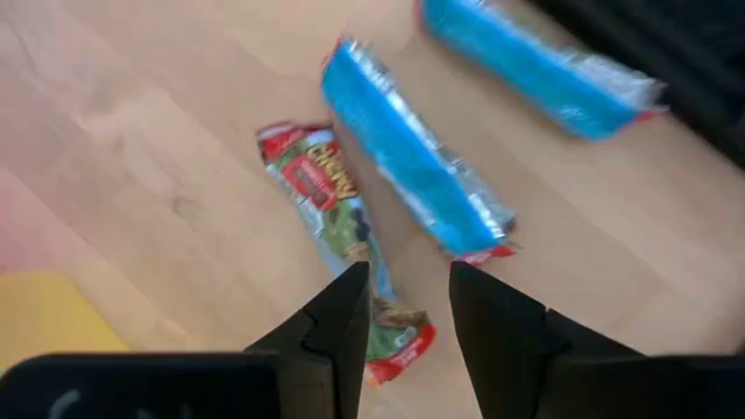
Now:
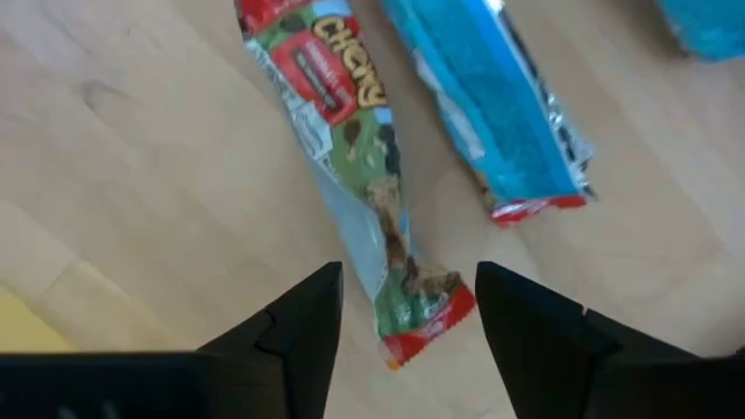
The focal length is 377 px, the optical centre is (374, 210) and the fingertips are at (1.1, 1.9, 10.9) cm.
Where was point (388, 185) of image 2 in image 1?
[357, 249]
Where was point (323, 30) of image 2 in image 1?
[312, 153]
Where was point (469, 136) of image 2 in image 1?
[423, 211]
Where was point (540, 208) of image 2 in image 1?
[485, 260]
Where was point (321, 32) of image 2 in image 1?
[312, 154]
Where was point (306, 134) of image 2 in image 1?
[308, 219]
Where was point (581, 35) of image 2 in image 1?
[501, 134]
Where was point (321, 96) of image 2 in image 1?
[314, 193]
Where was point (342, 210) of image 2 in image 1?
[335, 268]
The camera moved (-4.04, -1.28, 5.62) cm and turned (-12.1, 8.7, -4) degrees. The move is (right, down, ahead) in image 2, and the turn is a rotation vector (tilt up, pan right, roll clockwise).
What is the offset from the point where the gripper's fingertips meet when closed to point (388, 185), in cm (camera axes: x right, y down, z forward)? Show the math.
Match in image 1: (357, 249)
Lens distortion: small
Corrected for the turn = (357, 249) rotated by (12.1, -8.7, 4) degrees = (299, 166)
Disparity in x = 299 - 388 = -89 px
Pixels from centre = 299 - 374 = -75 px
Depth = (focal length * move right - pixels from centre * move ahead) / disparity = (377 * (-4.04) - (-75) * 5.62) / (-89) = (-1523.08 - (-421.5)) / (-89) = -1101.58 / (-89) = 12.4 cm
Right of the camera = (x - centre x) * depth / focal length = (388 - 374) * 12.4 / 377 = 0.5 cm
Down from the camera = (y - centre y) * depth / focal length = (185 - 210) * 12.4 / 377 = -0.8 cm
From the fingertips = (right, down, depth) - fingertips = (0.5, -0.8, 12.4) - (1.1, 1.9, 10.9) = (-0.6, -2.7, 1.5) cm
Between the fingers? no
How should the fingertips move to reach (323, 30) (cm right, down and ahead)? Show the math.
Match in image 1: (312, 153)
Lens distortion: small
Corrected for the turn = (312, 153) rotated by (12.1, -8.7, 4) degrees = (253, 57)
Disparity in x = 253 - 323 = -70 px
Pixels from centre = 253 - 374 = -121 px
Depth = (focal length * move right - pixels from centre * move ahead) / disparity = (377 * (-4.04) - (-121) * 5.62) / (-70) = (-1523.08 - (-680.02)) / (-70) = -843.06 / (-70) = 12.0 cm
Right of the camera = (x - centre x) * depth / focal length = (323 - 374) * 12.0 / 377 = -1.6 cm
Down from the camera = (y - centre y) * depth / focal length = (30 - 210) * 12.0 / 377 = -5.7 cm
From the fingertips = (right, down, depth) - fingertips = (-1.6, -5.7, 12.0) - (1.1, 1.9, 10.9) = (-2.7, -7.6, 1.1) cm
Between the fingers? no
